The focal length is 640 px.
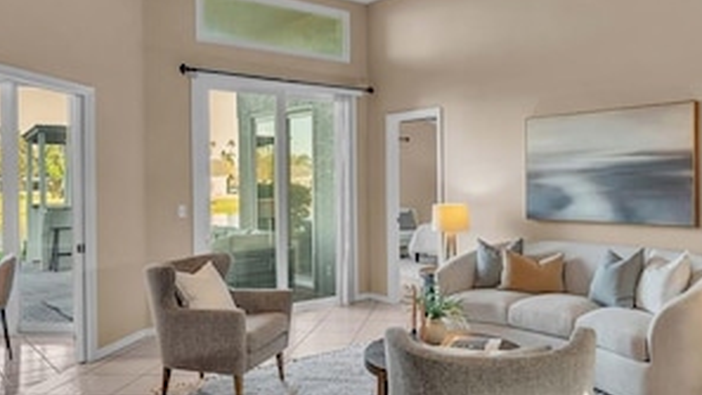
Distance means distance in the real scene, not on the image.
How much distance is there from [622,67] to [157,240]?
4.22 metres

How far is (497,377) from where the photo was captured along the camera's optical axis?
1.98 m

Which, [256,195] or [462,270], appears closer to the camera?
[462,270]

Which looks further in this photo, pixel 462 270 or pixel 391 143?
pixel 391 143

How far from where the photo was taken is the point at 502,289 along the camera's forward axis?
5057mm

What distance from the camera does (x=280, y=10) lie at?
662cm

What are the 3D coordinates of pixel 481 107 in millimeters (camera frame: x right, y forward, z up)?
(1263, 5955, 863)

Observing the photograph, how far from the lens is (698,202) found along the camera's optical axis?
4230 mm

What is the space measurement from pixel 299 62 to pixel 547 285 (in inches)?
139

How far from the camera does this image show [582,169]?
16.2 feet

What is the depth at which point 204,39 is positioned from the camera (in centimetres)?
615

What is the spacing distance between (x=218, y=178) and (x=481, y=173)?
256 centimetres

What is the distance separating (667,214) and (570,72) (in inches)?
57.2

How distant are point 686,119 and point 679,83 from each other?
0.28 metres

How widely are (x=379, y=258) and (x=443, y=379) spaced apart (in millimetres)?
5198

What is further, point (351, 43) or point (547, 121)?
point (351, 43)

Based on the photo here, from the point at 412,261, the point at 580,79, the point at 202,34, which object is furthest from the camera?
the point at 412,261

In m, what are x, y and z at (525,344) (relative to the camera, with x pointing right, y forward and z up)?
(1.27, 4.46, -1.05)

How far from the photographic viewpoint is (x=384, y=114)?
7109 mm

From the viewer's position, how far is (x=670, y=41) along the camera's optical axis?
437cm

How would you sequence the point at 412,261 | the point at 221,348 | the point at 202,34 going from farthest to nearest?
the point at 412,261
the point at 202,34
the point at 221,348

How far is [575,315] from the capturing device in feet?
13.8

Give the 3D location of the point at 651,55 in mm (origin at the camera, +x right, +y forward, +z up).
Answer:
(2249, 4496, 1062)
